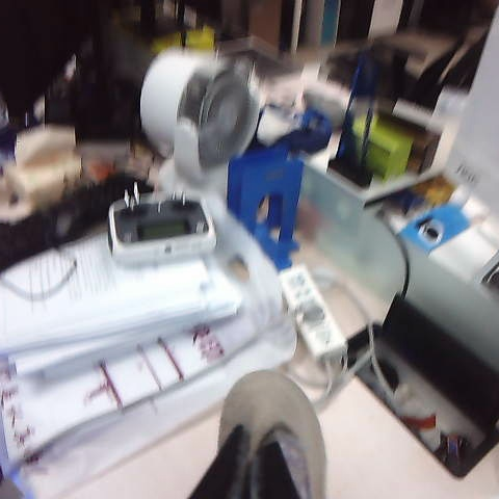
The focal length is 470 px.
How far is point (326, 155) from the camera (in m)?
1.122
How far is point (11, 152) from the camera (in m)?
1.172
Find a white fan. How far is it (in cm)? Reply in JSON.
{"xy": [200, 104], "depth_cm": 88.6}
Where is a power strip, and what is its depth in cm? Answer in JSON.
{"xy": [322, 335], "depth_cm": 76.4}
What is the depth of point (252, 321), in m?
0.785
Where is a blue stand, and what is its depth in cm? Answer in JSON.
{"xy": [264, 174], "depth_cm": 86.0}
